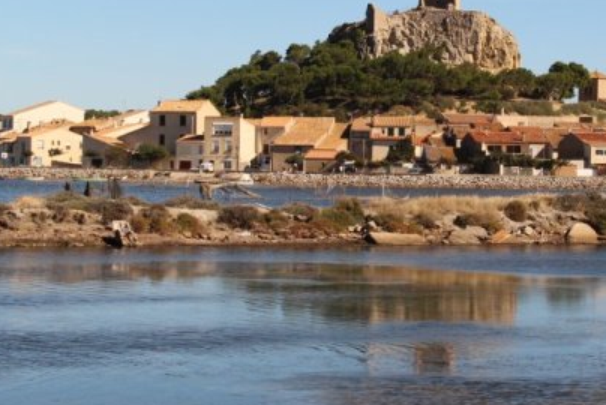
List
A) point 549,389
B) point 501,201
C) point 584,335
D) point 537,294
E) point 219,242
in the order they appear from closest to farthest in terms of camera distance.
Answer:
1. point 549,389
2. point 584,335
3. point 537,294
4. point 219,242
5. point 501,201

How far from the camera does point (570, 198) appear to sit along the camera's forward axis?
40.5m

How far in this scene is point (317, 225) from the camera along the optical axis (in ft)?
117

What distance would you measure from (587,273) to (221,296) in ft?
29.7

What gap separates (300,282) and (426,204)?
13.0 metres

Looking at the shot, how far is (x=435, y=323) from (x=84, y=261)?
1100 cm

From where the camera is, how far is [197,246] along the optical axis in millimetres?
33029

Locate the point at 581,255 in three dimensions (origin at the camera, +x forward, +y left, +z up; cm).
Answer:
(3256, -688, -133)

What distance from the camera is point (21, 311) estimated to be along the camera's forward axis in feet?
66.8

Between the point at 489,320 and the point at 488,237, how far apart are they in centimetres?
1572

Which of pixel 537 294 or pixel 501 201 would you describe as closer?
pixel 537 294

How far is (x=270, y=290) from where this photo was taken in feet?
77.9

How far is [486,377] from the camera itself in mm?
15102

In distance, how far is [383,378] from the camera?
1500cm

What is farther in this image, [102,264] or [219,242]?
[219,242]

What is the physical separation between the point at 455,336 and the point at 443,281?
7.33 meters

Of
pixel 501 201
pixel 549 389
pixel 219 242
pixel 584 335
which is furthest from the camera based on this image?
pixel 501 201

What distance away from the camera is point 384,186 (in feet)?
249

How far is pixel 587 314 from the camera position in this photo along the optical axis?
21.1 m

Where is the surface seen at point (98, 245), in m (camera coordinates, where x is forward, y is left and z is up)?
(31.99, 4.84, -1.01)

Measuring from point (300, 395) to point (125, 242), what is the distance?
728 inches

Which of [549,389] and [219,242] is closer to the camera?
[549,389]

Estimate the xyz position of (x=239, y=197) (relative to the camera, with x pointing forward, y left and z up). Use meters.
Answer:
(62.57, 2.97, 0.25)
